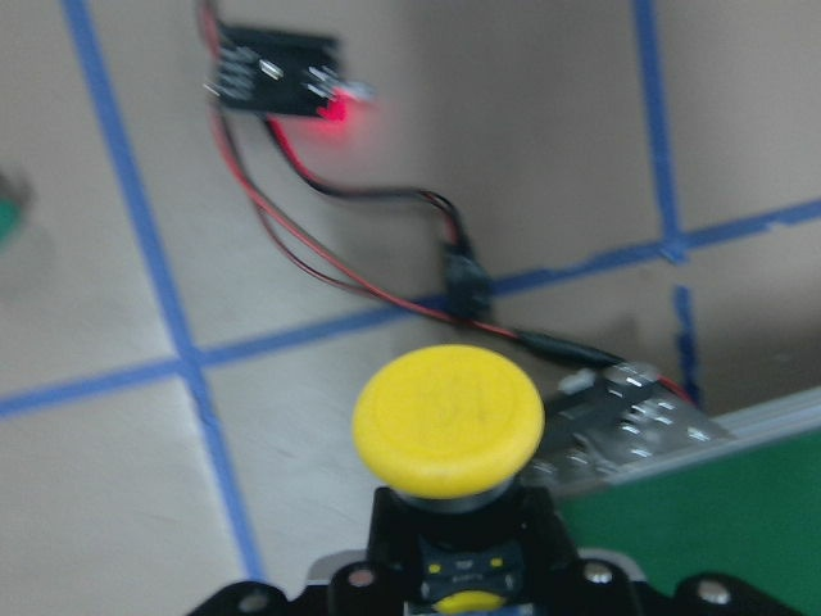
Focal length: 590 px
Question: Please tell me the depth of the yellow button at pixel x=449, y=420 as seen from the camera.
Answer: ~13 cm

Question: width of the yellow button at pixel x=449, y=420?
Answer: ~4 cm

